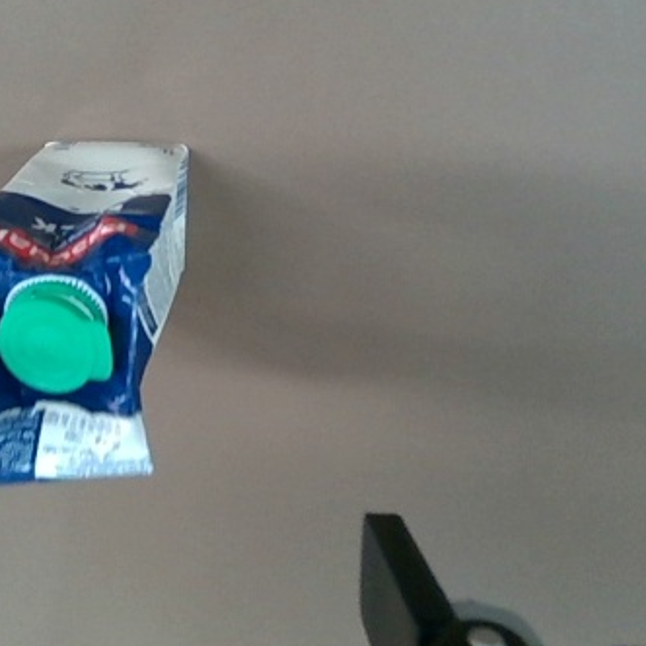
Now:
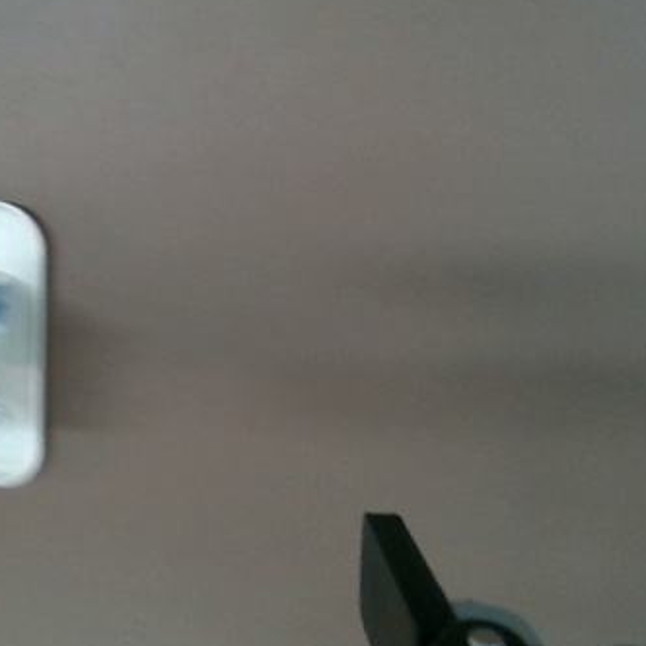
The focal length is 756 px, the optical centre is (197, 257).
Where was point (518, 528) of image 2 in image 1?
[68, 506]
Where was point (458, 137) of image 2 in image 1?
[16, 41]
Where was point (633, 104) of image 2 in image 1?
[228, 34]
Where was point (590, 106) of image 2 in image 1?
[177, 27]
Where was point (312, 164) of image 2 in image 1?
out of view
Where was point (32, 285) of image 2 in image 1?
out of view
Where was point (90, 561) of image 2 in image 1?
out of view
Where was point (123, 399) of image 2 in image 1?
out of view
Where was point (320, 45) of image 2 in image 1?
out of view
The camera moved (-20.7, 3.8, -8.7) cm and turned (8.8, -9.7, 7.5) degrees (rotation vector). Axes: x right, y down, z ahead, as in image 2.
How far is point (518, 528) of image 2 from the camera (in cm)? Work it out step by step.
Match in image 1: (68, 506)
Lens distortion: small
Without the rotation = (68, 506) rotated by (-8.8, 9.7, -7.5) degrees = (236, 646)
Parallax in x = 236 - 518 = -282 px
Pixels from centre = 236 - 197 = 39 px
Depth = (focal length · move right - pixels from centre · move ahead) / parallax = (756 · (-20.7) - 39 · (-8.7)) / (-282) = (-15649.2 - (-339.3)) / (-282) = -15309.9 / (-282) = 54.3 cm
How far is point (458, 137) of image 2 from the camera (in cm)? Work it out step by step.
Match in image 1: (16, 41)
Lens distortion: small
Without the rotation = (16, 41) rotated by (-8.8, 9.7, -7.5) degrees = (133, 182)
Parallax in x = 133 - 458 = -325 px
Pixels from centre = 133 - 197 = -64 px
Depth = (focal length · move right - pixels from centre · move ahead) / parallax = (756 · (-20.7) - (-64) · (-8.7)) / (-325) = (-15649.2 - 556.8) / (-325) = -16206 / (-325) = 49.9 cm
